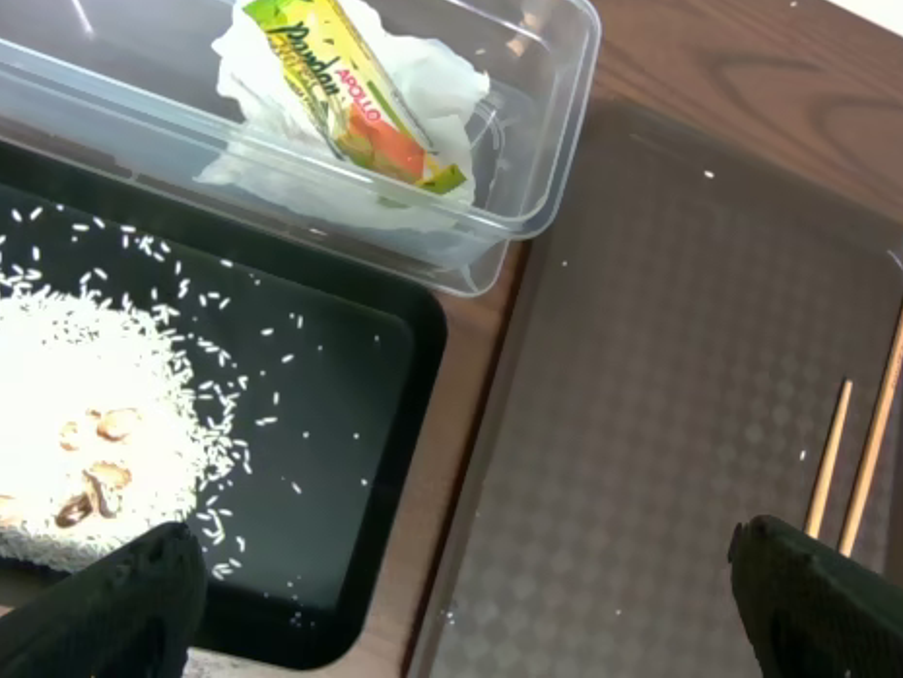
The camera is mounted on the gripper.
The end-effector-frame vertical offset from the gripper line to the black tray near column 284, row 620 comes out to 7.6 inches down.
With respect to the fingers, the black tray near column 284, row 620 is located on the left.
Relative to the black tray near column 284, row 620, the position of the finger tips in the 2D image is higher.
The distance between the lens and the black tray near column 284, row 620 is 12.2 inches.
